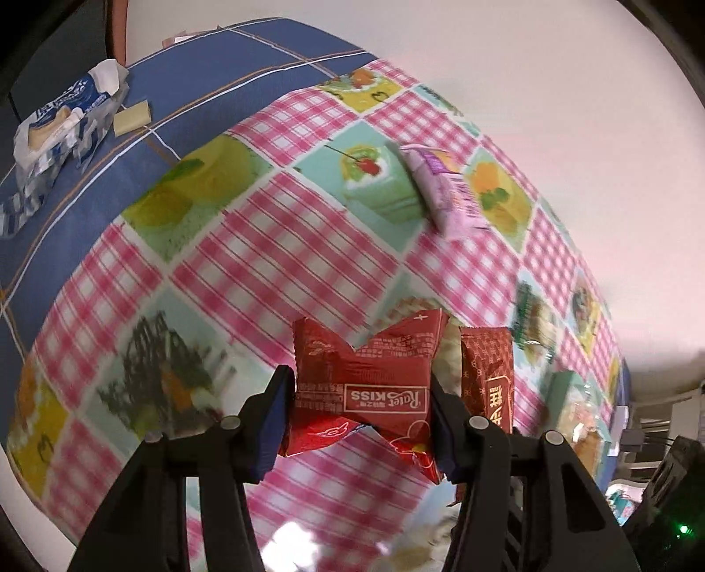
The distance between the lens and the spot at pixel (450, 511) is 174 millimetres.
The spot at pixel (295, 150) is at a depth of 203 millimetres.
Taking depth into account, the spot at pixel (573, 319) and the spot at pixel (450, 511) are 314 millimetres apart.
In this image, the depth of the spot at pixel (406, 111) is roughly 271 millimetres.
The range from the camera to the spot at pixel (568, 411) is 215 millimetres.
